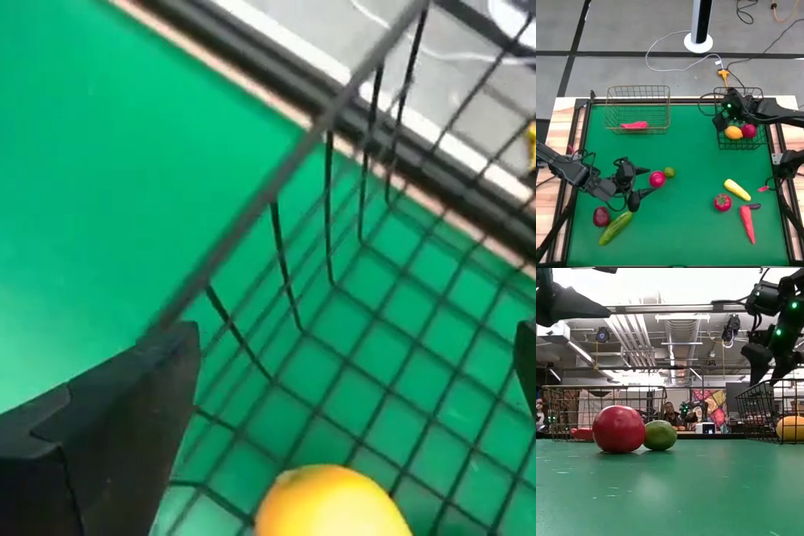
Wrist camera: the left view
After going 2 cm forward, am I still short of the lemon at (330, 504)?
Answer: yes
